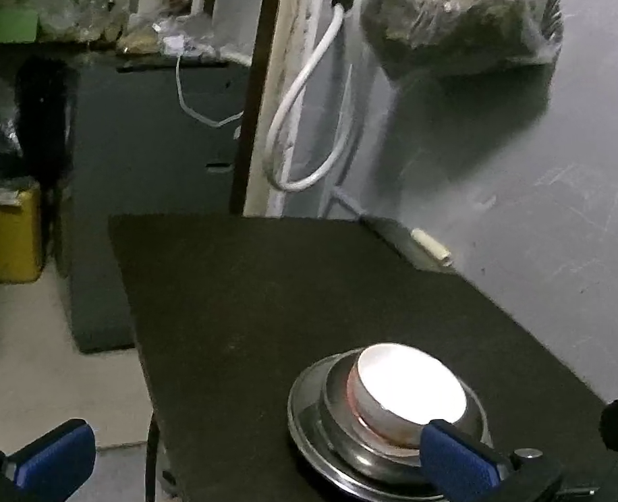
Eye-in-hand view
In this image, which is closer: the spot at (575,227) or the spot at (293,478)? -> spot at (293,478)
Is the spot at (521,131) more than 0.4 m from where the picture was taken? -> yes
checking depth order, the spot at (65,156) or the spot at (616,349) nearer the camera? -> spot at (616,349)
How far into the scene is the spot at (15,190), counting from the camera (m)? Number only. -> 1.467
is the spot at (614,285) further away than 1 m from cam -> no
